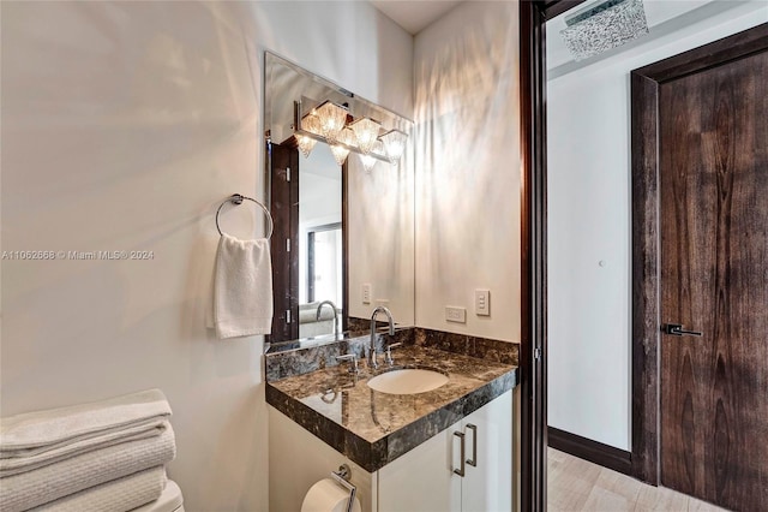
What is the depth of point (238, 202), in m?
1.253
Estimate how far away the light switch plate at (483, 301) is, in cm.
168.0
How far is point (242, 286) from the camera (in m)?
1.193
